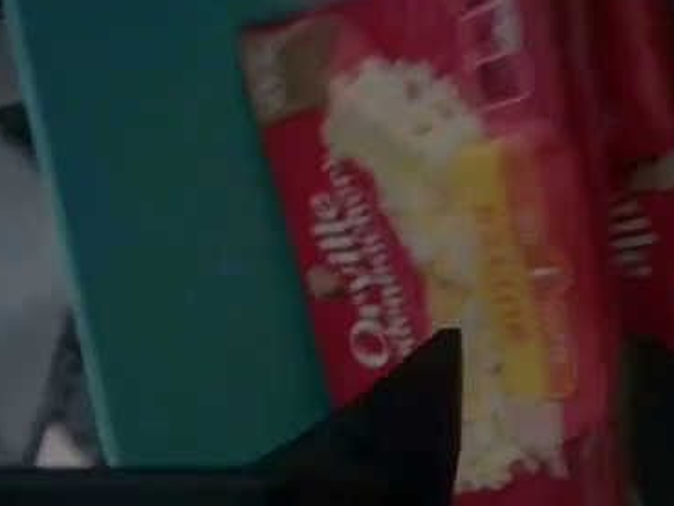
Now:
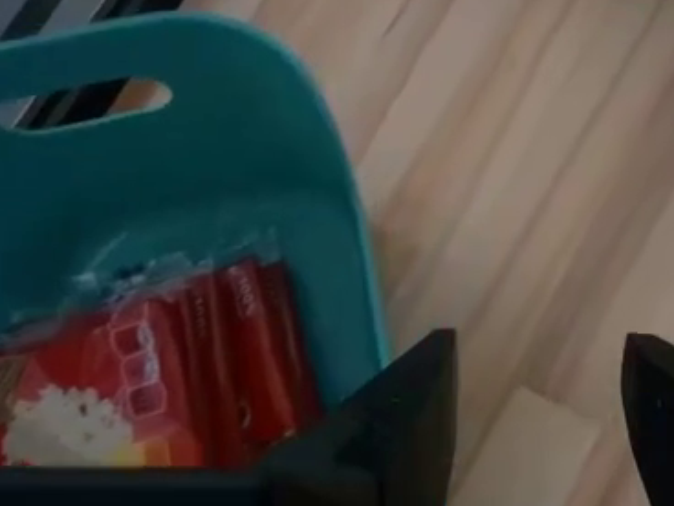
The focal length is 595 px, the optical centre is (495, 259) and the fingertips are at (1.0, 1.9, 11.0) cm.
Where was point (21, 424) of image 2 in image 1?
[341, 106]
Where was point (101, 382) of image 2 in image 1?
[435, 52]
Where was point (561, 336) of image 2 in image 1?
out of view
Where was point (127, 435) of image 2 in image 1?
[473, 128]
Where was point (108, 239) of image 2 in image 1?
out of view
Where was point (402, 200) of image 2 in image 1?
out of view
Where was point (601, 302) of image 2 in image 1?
out of view
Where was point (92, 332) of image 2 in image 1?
out of view
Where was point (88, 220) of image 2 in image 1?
out of view
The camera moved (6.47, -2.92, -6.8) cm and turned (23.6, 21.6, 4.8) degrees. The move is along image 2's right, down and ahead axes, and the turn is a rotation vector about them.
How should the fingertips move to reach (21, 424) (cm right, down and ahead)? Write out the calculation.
In image 1: (341, 106)
Lens distortion: small
With the camera's turn undone = (341, 106) rotated by (-23.6, -21.6, -4.8) degrees = (60, 379)
Parallax in y = 379 - 424 = -45 px
Pixels from centre = 379 - 259 = 120 px
Depth = (focal length × move down - pixels from centre × move ahead) / parallax = (595 × (-2.92) - 120 × (-6.8)) / (-45) = (-1737.4 - (-816)) / (-45) = -921.4 / (-45) = 20.5 cm
Right of the camera ≈ -16.6 cm
Down from the camera ≈ 5.8 cm
Offset = (right, down, depth) - fingertips = (-16.6, 5.8, 20.5) - (1.0, 1.9, 11.0) = (-17.6, 3.9, 9.5) cm
Between the fingers? no
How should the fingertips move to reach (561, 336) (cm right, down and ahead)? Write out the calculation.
In image 1: out of view, so can't triangulate
Depth ≈ 26.7 cm
Right of the camera = (x - centre x) × depth / focal length = (561 - 495) × 26.7 / 595 = 3.0 cm
Down from the camera = (y - centre y) × depth / focal length = (336 - 259) × 26.7 / 595 = 3.5 cm
Offset = (right, down, depth) - fingertips = (3.0, 3.5, 26.7) - (1.0, 1.9, 11.0) = (2.0, 1.6, 15.7) cm
Between the fingers? no
